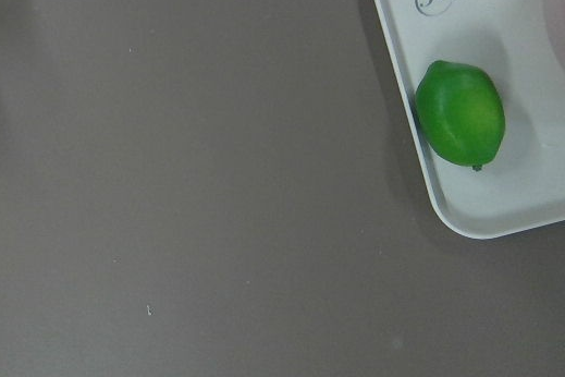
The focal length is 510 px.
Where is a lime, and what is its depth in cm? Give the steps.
Location: (459, 113)
Endpoints: (447, 160), (473, 65)
Size in the image = √((473 - 447)² + (160 - 65)²) = 98 px
Real size ≈ 6.1 cm
Distance from the camera = focal length · real size / size in the image = 510 · 6.1 / 98 = 31.7 cm
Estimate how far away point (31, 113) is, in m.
0.370
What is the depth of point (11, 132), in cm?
37.1
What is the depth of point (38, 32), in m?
0.369
